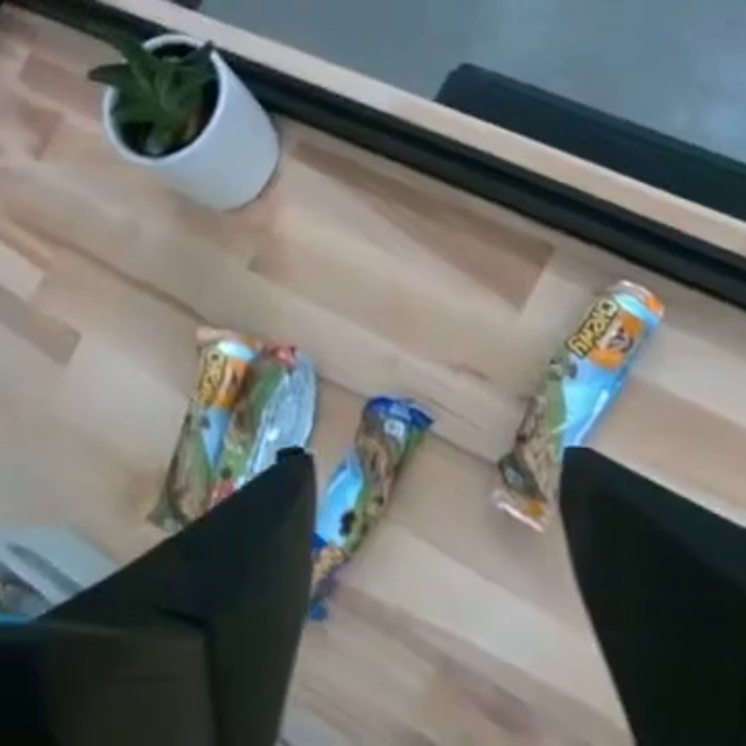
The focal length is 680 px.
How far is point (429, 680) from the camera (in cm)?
35.6
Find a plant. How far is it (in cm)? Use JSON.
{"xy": [156, 81], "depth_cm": 35.1}
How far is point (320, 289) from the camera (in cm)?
40.2
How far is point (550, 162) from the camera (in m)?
0.369
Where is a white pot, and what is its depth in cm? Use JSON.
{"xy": [220, 168], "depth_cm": 38.0}
